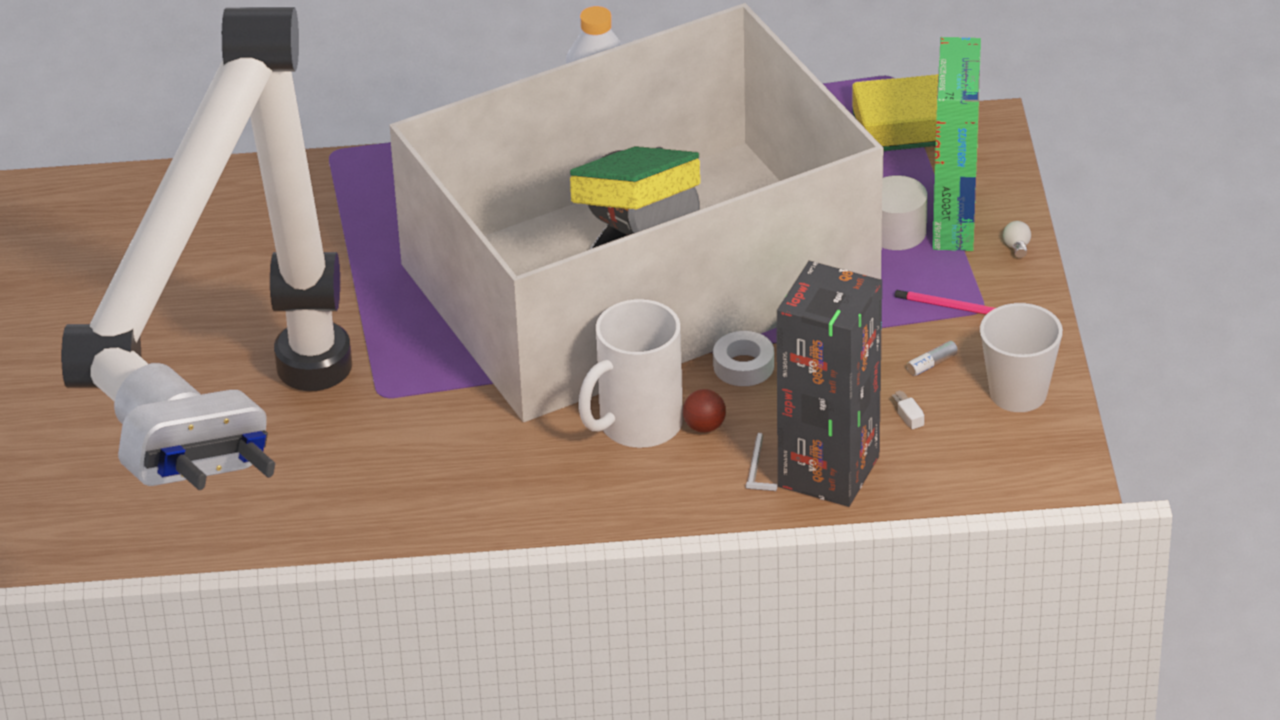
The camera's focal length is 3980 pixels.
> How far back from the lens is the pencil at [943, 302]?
3.75 metres
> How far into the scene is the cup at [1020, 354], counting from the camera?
3.67 metres
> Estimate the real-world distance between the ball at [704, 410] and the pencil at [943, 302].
0.29 metres
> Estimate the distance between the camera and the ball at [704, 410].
3.61 metres
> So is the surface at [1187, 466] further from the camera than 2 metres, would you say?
yes
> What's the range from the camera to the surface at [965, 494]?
3.57 metres
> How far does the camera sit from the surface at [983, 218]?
3.86 metres
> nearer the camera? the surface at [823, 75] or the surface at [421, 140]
the surface at [421, 140]
